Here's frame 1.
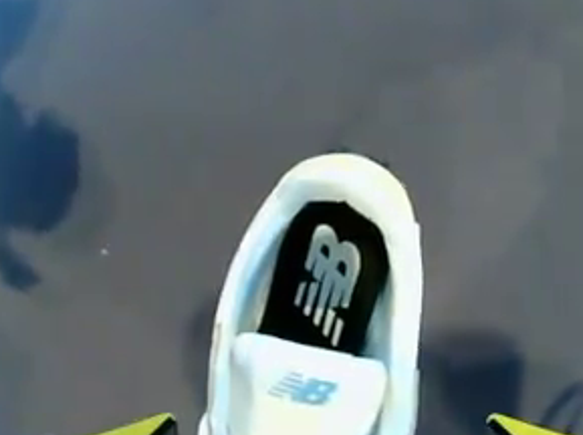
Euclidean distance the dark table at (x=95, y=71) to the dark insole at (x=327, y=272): 10.0 inches
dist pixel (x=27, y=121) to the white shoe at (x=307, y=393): 12.7 inches
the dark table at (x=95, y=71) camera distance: 12.3 inches
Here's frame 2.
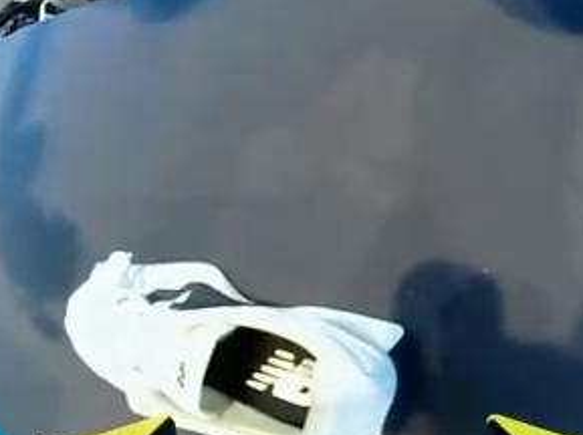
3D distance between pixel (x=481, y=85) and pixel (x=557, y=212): 4.4 inches
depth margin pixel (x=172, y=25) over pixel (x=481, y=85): 6.4 inches
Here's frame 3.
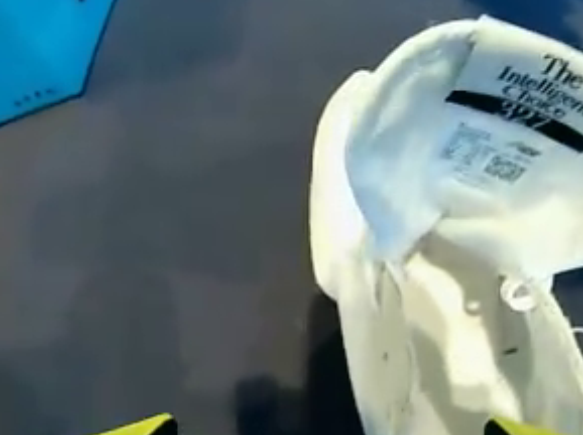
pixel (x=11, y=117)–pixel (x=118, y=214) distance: 7.4 inches
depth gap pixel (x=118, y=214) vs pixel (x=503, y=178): 6.5 inches
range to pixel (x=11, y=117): 13.1 inches
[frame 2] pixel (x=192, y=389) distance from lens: 8.1 inches
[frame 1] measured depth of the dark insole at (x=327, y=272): 8.6 inches
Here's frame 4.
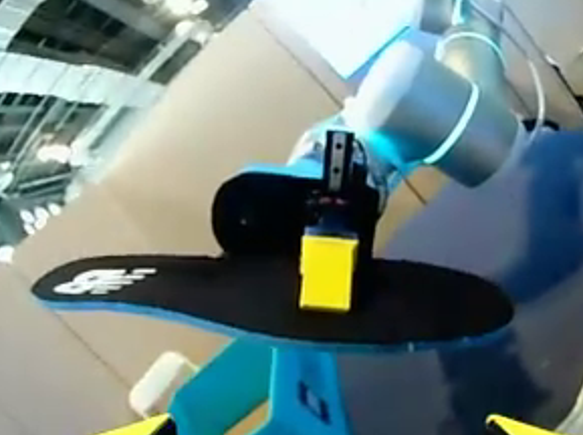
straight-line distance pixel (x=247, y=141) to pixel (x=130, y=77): 204.6 inches
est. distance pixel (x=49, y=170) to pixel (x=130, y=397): 230.4 inches
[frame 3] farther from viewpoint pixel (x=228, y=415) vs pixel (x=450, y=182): pixel (x=228, y=415)
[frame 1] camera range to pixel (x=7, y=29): 13.5 inches
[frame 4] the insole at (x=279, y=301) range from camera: 7.5 inches
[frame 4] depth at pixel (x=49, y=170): 261.3 inches
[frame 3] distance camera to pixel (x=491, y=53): 2.6 inches
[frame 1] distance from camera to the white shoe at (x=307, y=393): 6.3 inches
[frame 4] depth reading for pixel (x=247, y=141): 95.7 inches
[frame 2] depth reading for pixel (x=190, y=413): 8.4 inches
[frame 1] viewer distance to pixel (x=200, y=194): 11.1 inches
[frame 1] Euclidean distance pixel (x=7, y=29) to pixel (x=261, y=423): 17.5 inches
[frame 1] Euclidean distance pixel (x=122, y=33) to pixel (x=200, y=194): 6.6 inches
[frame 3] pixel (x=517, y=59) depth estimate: 2.6 inches
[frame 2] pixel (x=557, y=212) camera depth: 9.6 inches
